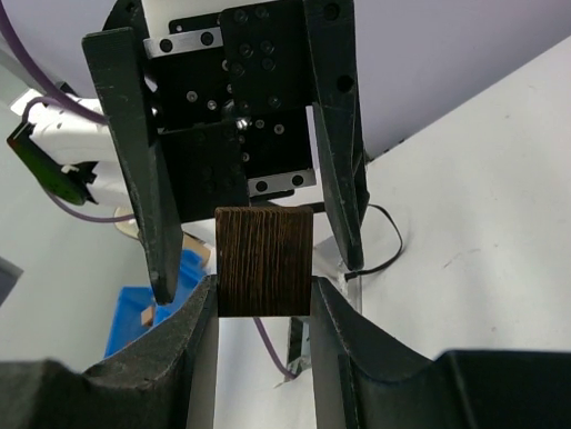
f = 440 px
1. I want the depth gap: how far behind the surface at (344, 400) is the surface at (383, 309) in meters? Round it.
around 0.42 m
2. Is it the surface at (279, 340) or the surface at (43, 119) that's farther from the camera?
the surface at (279, 340)
3. Quick one: how much further out is the surface at (311, 418) than the surface at (319, 9) in meters? Round it.
around 0.28 m
